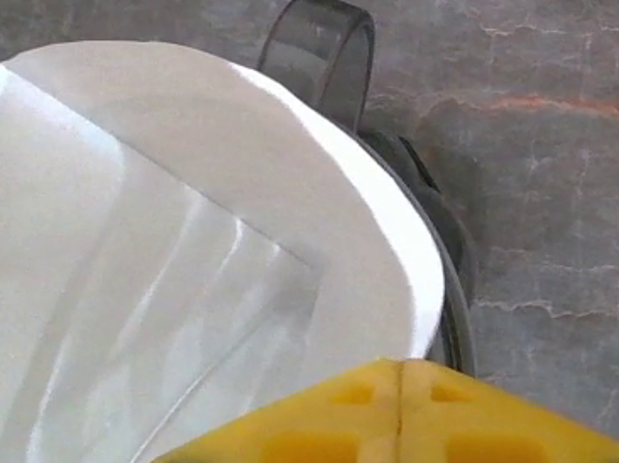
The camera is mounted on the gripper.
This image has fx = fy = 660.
required lateral move for the filter near column 144, row 235: left
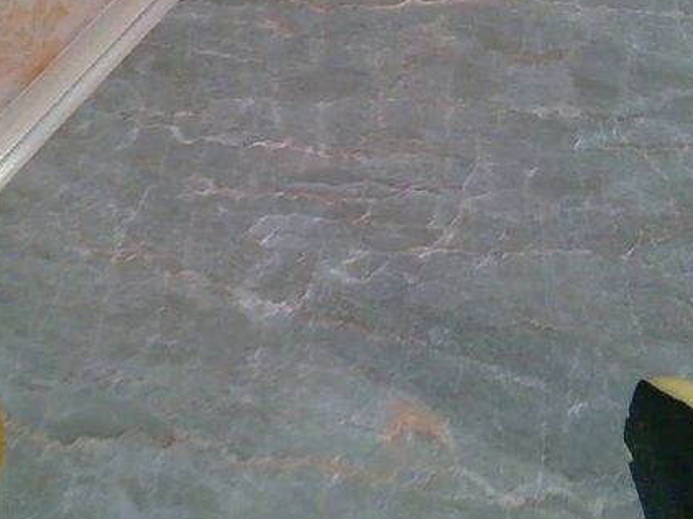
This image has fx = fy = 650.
required lateral move for the metal rail near column 28, row 117: left
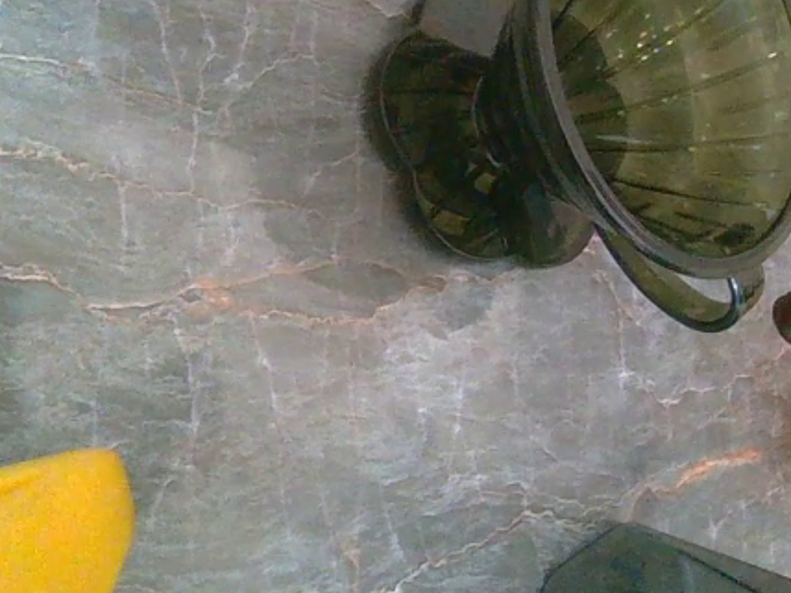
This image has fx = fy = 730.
required lateral move for the dark dripper near column 669, row 48: right
